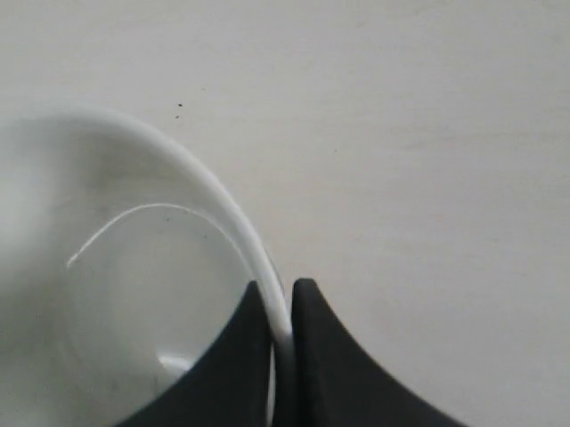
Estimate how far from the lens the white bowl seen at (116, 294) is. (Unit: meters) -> Around 0.160m
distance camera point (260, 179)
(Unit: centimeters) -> Around 18.2cm
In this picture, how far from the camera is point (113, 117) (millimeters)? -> Around 214mm
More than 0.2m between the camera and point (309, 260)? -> Nope
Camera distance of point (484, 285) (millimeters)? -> Around 146mm
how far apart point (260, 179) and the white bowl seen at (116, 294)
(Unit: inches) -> Around 2.8in
